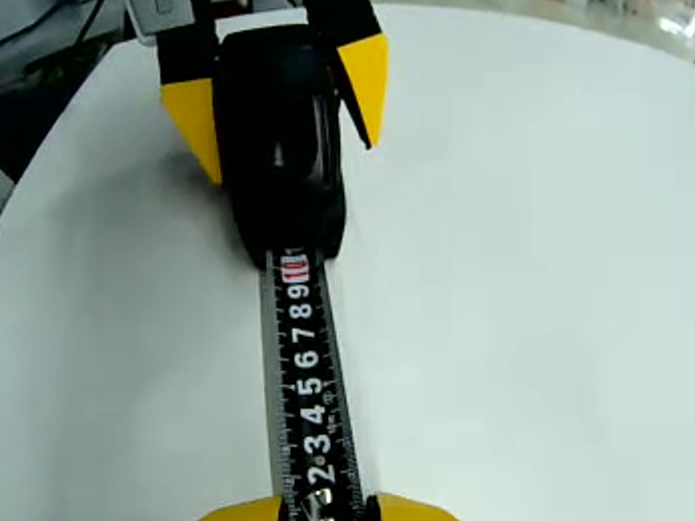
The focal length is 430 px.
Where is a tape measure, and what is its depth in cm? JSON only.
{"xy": [321, 489], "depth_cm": 11.7}
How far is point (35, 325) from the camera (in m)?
0.170
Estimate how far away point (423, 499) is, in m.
0.127
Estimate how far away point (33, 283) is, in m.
0.185
